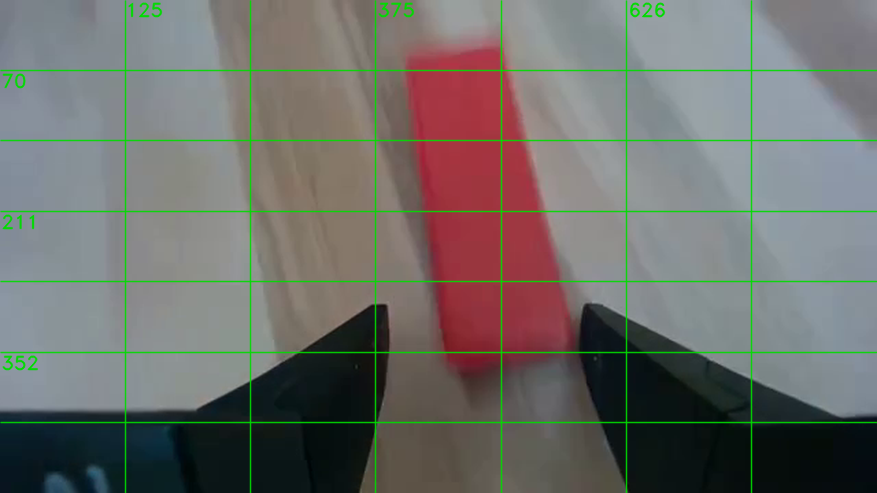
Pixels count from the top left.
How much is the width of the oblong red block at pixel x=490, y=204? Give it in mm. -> The oblong red block at pixel x=490, y=204: about 31 mm.
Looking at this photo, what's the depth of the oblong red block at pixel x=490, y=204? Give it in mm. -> It's 117 mm away.
